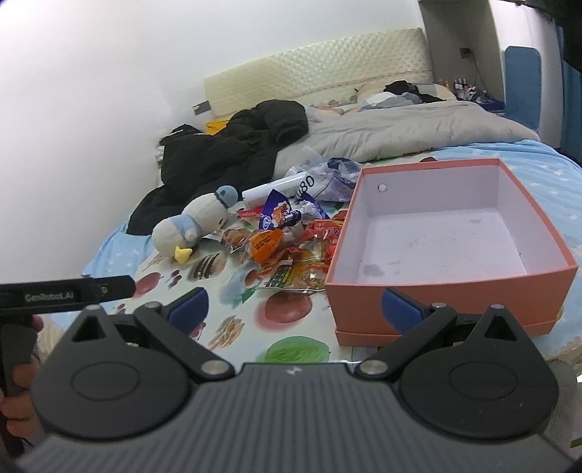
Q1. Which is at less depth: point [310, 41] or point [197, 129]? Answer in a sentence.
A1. Point [310, 41] and point [197, 129] differ in depth, and the closer of them is point [310, 41].

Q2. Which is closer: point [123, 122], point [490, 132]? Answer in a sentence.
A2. When point [123, 122] and point [490, 132] are compared by distance to the camera, the closer is point [490, 132].

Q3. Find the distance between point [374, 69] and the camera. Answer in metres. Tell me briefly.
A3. The estimated depth of point [374, 69] from the camera is 1.74m.

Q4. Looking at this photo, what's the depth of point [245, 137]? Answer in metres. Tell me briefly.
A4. Point [245, 137] appears at a camera distance of 0.98m.

